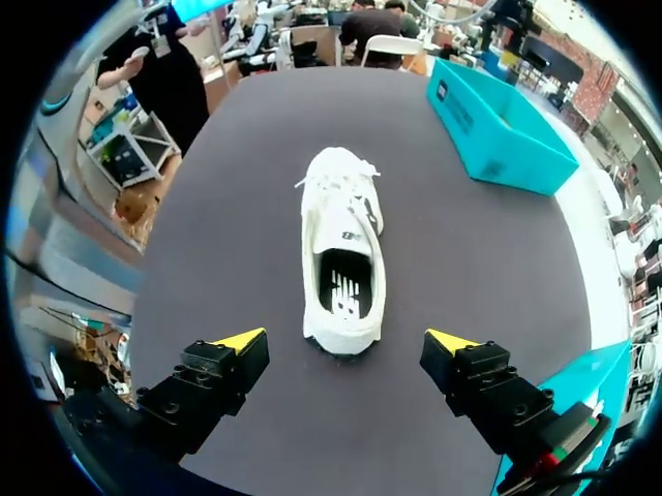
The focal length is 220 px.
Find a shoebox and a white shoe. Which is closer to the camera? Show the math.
Shoebox: pixel (507, 144), depth ≈ 26.5 cm
White shoe: pixel (341, 214), depth ≈ 21.0 cm
Compare the depths: 21.0 < 26.5
Answer: white shoe
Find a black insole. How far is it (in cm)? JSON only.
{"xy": [345, 271], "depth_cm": 24.9}
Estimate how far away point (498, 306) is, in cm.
26.9
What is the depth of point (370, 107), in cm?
44.9
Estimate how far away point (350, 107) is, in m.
0.447
